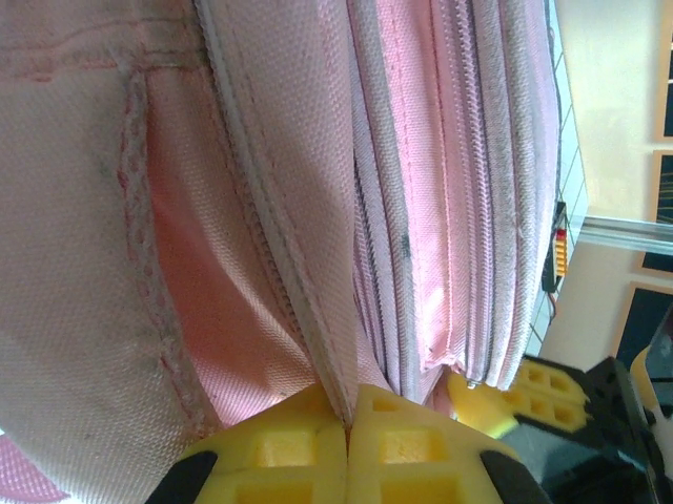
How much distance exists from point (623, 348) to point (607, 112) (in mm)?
431

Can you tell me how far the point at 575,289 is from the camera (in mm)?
837

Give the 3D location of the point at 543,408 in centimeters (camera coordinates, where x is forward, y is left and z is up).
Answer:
(20.0, -10.1, -7.5)

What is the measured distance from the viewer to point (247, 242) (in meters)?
0.085

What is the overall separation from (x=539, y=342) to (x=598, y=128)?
0.376m

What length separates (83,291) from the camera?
72mm

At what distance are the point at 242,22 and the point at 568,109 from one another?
666 mm

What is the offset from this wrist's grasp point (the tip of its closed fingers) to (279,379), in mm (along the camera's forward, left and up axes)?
(4, 14, 5)

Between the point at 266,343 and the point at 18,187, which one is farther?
the point at 266,343

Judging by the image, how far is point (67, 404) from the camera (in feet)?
0.243

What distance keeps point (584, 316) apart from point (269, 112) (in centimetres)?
90.2

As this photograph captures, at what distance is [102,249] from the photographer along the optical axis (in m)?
0.072

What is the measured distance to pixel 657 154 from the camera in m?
0.632

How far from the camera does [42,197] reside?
70mm

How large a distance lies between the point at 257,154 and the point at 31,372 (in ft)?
0.183

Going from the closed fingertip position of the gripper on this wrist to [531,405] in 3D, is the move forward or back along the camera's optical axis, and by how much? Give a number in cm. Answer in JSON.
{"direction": "forward", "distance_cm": 10.7}

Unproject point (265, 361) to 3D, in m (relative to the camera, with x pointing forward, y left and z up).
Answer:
(0.096, 0.016, -0.025)

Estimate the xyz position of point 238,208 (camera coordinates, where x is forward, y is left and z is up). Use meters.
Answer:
(0.083, 0.019, 0.009)

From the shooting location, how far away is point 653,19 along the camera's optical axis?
460 mm

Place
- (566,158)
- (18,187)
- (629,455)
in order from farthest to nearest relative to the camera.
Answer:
(566,158)
(629,455)
(18,187)

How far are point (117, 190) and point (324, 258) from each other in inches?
1.52

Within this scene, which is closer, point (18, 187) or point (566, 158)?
point (18, 187)

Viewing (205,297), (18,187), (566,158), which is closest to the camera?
(18,187)

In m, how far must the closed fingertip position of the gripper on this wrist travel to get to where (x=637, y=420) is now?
0.194

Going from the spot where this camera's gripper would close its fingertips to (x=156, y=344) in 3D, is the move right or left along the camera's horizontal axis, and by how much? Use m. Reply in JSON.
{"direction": "left", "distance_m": 0.034}

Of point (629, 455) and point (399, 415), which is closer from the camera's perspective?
point (399, 415)

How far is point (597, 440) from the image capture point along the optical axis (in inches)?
7.45
